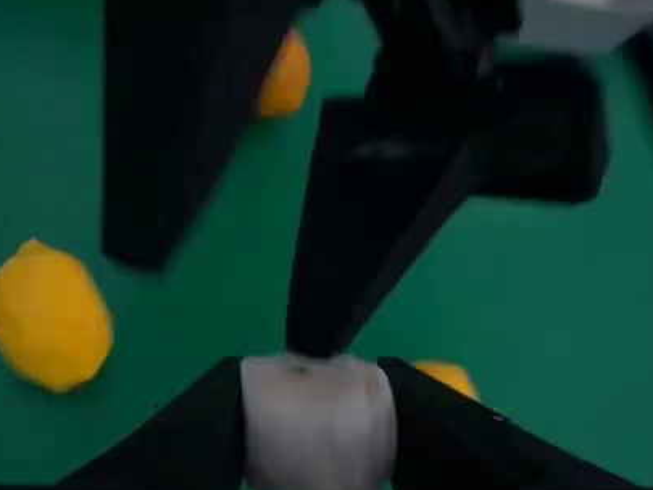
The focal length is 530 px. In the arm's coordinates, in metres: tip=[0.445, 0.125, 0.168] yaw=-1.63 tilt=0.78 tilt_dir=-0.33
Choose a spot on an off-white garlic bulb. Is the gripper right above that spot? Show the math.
Off-white garlic bulb: pixel (313, 429)
Where the gripper would land: (314, 376)
Offset right in the image: about -0.006 m
Offset up in the image: about -0.013 m
Image right, in the arm's axes = (cos(yaw), sin(yaw)) = (cos(-1.63), sin(-1.63)) = (-0.059, -0.998)
Image up, in the arm's axes = (-sin(yaw), cos(yaw)) = (0.998, -0.059)
Move = offset right * image right + offset up * image up = -0.006 * (-0.059, -0.998) + (-0.013) * (0.998, -0.059) = (-0.013, 0.007) m
New position = tip + move = (0.445, 0.125) + (-0.013, 0.007) = (0.432, 0.132) m
Length of the move = sqrt((-0.013)^2 + 0.007^2) = 0.015 m
Lined up (within 0.02 m)? 0.015 < 0.02, so yes
